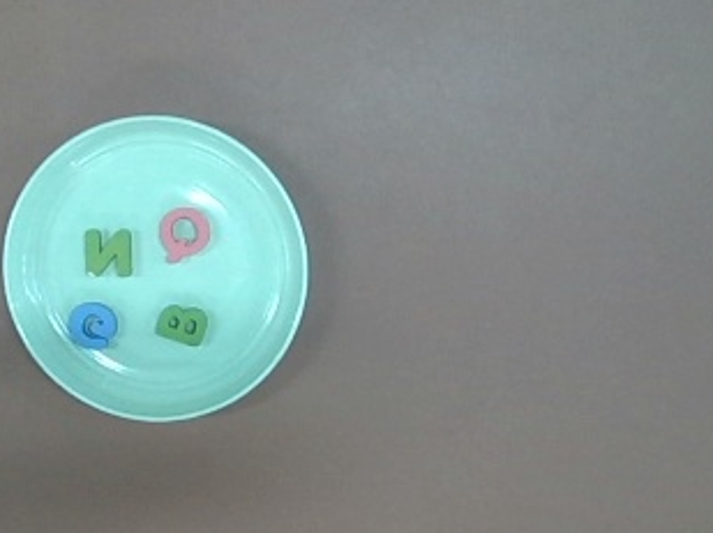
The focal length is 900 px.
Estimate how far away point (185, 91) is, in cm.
58.2
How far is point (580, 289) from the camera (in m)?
0.600
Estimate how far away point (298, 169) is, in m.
0.589
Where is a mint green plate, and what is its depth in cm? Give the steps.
Position in the image: (155, 243)
Edges: (47, 160), (264, 377)
Span in the image = sqrt((264 - 47)^2 + (377 - 160)^2) = 307 px
Actual span ≈ 19.8 cm
Distance from the camera = focal length * actual span / span in the image = 900 * 19.8 / 307 = 58.0 cm
